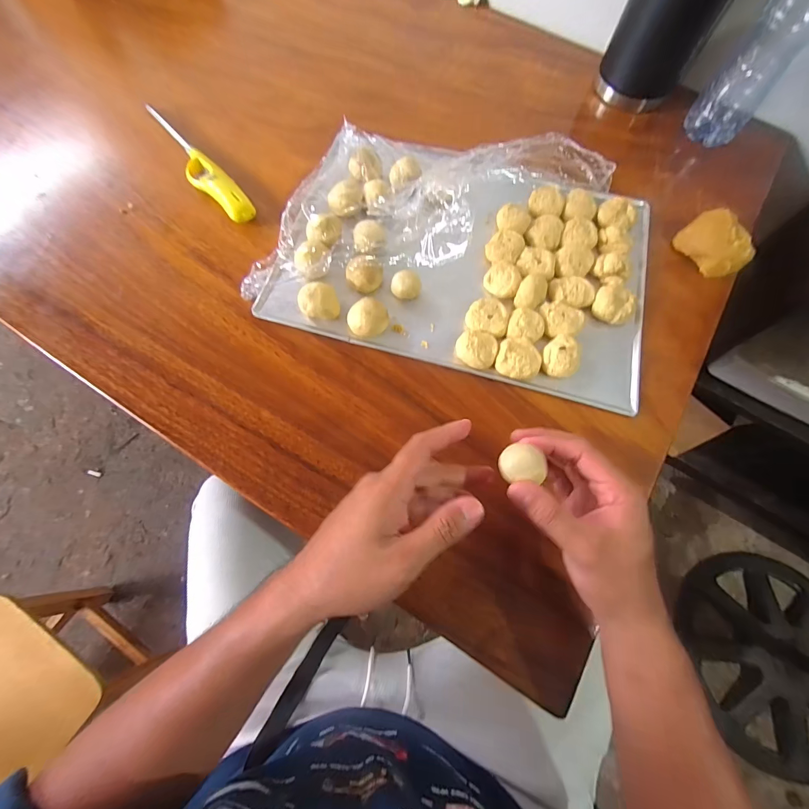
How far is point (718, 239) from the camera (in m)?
0.46
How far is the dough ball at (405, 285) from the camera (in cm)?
44.4
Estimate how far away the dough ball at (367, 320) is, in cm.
42.6
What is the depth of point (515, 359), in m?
0.41
